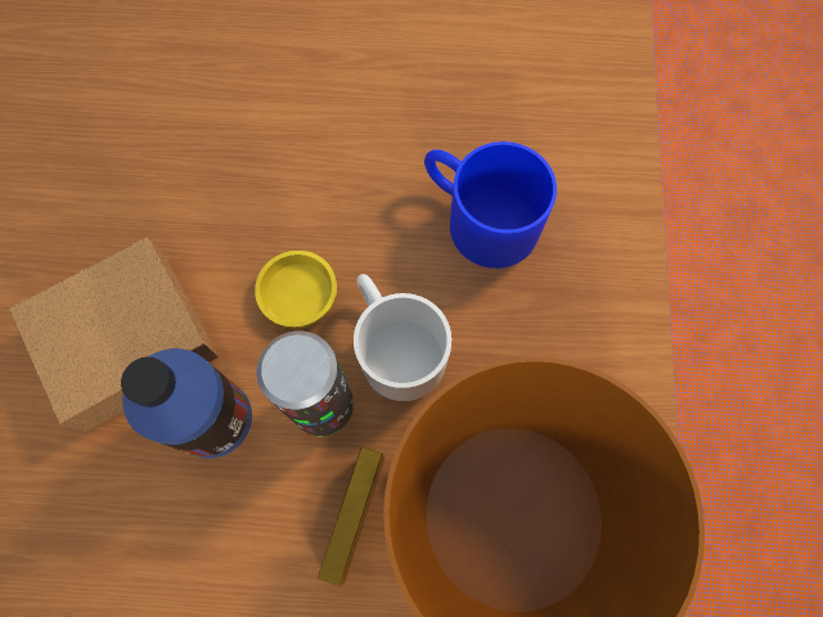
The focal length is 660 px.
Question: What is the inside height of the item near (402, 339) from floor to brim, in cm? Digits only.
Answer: 5.9

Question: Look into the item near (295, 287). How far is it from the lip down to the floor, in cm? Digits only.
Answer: 1.3

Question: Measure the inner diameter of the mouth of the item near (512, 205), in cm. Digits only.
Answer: 7.8

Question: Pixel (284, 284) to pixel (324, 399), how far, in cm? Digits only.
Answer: 18.5

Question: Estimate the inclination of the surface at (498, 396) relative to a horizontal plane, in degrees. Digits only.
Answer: 78

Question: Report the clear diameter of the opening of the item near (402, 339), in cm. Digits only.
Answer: 6.9

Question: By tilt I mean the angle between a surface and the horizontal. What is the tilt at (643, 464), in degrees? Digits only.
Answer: 81

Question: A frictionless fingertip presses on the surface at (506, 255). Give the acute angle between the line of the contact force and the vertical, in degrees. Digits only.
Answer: 89

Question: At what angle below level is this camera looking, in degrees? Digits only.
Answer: 71

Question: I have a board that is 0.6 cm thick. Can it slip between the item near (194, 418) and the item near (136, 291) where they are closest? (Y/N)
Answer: Y.

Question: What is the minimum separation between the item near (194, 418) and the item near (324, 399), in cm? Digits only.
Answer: 3.3

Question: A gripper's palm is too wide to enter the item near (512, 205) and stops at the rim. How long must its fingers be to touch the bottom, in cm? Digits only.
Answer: 7.2

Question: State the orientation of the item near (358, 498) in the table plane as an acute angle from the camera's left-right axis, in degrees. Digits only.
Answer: 73

